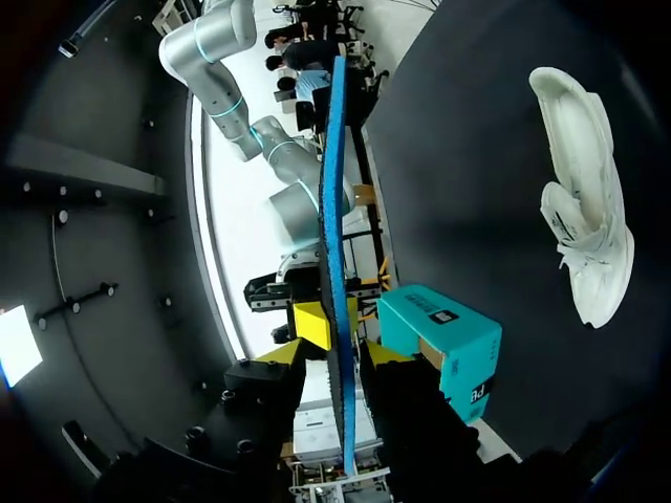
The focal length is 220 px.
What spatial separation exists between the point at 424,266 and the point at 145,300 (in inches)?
123.44

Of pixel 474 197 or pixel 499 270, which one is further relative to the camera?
pixel 474 197

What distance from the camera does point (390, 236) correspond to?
0.901 meters

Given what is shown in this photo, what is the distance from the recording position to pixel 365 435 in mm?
2139

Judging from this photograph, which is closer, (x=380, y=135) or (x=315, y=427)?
(x=380, y=135)

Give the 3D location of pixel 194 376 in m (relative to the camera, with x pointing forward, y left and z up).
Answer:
(2.618, 2.204, -1.899)

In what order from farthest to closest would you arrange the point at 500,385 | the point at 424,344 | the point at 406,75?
the point at 424,344 → the point at 406,75 → the point at 500,385

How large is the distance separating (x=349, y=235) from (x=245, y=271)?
1.623 m

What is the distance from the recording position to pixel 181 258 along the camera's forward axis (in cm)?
266.4

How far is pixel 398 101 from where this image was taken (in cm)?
52.8

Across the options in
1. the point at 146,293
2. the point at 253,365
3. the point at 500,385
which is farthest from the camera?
the point at 146,293

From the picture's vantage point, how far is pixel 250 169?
2969 mm

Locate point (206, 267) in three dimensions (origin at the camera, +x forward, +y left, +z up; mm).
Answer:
(2692, 1757, -150)

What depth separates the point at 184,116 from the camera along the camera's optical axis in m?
2.398

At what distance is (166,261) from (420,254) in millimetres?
3401

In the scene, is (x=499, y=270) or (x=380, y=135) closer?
(x=499, y=270)

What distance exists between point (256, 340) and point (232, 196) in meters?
2.299

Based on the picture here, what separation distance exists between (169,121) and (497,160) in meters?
4.167

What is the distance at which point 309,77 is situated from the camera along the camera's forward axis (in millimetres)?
1860

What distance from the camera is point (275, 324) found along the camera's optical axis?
327.7cm

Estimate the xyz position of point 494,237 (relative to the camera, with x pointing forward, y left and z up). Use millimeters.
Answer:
(338, -303, 37)

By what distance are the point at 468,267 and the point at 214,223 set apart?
3377 mm

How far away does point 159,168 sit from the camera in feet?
7.968
